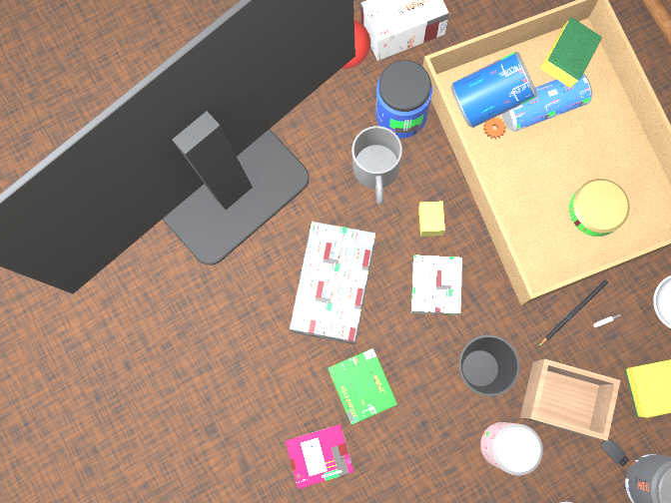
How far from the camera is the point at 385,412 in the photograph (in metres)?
1.136

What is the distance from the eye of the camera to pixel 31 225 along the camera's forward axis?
0.862 meters

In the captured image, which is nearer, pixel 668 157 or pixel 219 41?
pixel 219 41

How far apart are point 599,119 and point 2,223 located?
88.1 cm

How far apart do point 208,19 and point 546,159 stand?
1.955 feet

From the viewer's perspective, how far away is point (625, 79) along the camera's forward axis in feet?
3.932

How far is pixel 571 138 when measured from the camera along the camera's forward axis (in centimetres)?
120.5

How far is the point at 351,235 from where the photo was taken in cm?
112.8

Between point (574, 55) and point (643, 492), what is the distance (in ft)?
2.080

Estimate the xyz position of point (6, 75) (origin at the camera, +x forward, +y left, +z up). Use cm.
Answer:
(126.8, 53.3, 28.6)

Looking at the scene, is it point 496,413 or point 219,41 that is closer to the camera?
point 219,41

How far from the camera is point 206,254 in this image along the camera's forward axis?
1.185 metres

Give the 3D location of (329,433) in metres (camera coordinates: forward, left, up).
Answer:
(1.109, 0.009, -0.263)

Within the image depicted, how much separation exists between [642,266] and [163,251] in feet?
2.424

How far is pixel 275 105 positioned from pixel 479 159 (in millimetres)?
340

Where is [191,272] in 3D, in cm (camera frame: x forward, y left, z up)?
(119.1, 22.1, -3.3)

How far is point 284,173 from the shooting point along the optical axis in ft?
3.955

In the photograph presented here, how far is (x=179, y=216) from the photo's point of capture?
1.199m

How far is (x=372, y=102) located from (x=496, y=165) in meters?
0.222

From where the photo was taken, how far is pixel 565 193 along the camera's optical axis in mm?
1188
